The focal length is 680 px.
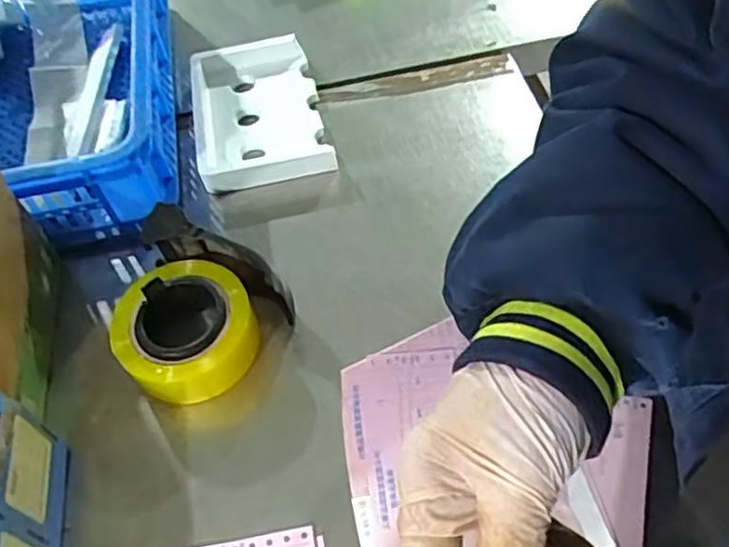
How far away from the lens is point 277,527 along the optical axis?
484mm

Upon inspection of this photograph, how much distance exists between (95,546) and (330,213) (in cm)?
34.0

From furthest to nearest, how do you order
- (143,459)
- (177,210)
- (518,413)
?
(177,210) > (143,459) > (518,413)

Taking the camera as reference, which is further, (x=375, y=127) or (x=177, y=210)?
(x=375, y=127)

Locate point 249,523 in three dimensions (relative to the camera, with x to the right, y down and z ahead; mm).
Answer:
(-83, 180, 488)

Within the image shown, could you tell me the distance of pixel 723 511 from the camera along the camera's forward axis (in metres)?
0.302

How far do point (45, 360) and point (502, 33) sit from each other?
59.2cm

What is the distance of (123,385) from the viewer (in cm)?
55.4

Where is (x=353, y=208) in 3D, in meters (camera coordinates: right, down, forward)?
(-0.011, -0.061, 0.646)

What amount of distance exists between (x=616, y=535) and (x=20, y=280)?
1.632 feet

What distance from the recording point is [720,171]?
296mm

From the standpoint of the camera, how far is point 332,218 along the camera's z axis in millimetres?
643

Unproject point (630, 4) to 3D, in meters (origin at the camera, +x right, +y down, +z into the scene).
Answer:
(0.130, -0.132, 0.333)

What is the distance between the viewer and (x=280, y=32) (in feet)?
2.445

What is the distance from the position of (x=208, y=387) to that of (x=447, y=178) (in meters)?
0.309

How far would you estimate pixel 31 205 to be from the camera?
594mm

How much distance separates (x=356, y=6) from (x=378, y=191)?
0.287 meters

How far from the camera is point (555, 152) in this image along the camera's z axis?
303 millimetres

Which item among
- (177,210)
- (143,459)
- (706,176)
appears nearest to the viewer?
(706,176)

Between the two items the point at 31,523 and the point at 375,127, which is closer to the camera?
the point at 31,523

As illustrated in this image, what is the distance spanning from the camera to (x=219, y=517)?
489mm

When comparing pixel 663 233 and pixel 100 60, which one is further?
pixel 100 60

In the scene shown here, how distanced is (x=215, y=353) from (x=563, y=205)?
31.9 cm
